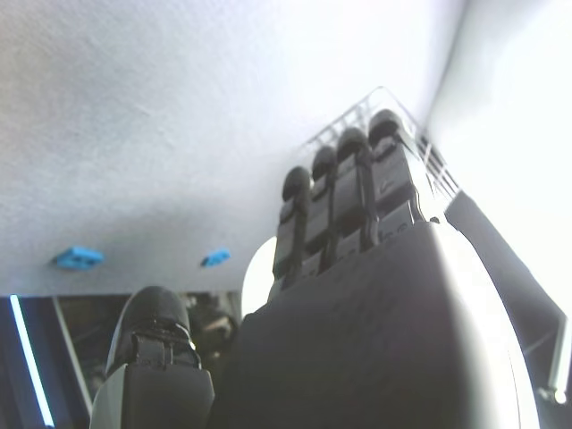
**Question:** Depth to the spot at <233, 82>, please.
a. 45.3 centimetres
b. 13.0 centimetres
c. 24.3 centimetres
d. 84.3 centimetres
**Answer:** c.

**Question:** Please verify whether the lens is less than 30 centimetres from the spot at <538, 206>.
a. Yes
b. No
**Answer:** b.

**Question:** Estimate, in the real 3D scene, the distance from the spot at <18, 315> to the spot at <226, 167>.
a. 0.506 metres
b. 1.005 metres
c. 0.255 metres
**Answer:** a.

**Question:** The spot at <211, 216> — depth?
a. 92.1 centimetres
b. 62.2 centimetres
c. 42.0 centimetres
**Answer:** c.

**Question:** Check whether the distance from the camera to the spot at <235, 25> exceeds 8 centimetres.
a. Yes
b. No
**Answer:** a.

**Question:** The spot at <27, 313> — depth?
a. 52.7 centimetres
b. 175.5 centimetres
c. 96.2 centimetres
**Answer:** a.

